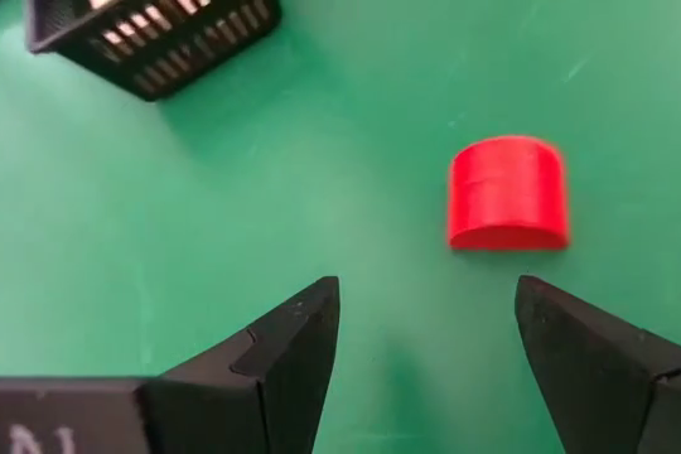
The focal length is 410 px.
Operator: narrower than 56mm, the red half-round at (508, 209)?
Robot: yes
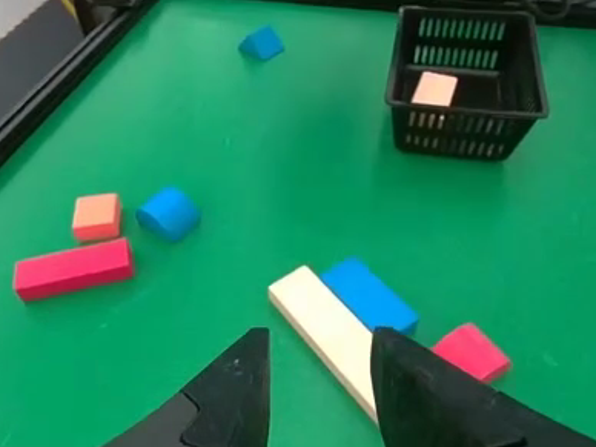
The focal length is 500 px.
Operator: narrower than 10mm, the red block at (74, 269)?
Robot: no
